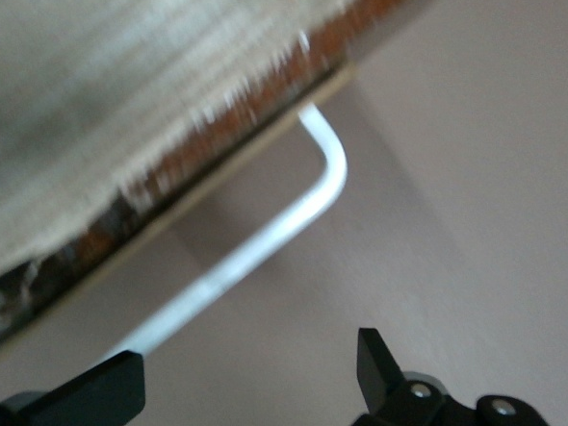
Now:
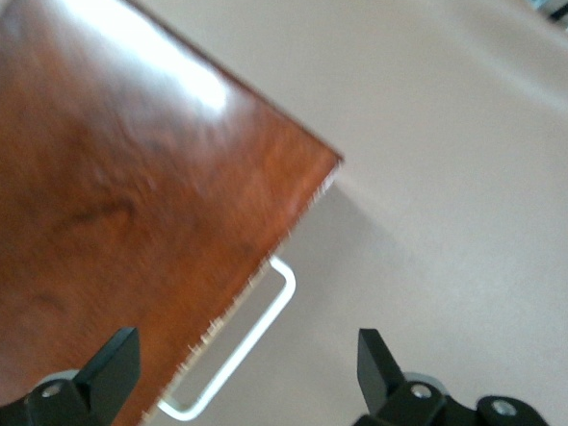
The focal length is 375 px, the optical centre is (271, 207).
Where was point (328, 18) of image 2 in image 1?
out of view
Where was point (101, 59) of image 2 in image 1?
out of view
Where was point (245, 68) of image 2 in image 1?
out of view
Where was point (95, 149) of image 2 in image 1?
out of view
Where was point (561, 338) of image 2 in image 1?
out of view
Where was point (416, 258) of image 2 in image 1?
[411, 167]
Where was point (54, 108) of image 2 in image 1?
out of view
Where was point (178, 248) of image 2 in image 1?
out of view
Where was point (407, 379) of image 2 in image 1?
on the gripper
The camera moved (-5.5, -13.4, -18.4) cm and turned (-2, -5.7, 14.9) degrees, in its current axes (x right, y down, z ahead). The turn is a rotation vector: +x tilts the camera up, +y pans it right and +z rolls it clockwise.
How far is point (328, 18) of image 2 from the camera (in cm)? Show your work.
Same point in image 1: out of view, so can't triangulate
Depth ≈ 45.0 cm
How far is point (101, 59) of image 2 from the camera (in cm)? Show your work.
Same point in image 1: out of view, so can't triangulate
Depth ≈ 25.7 cm
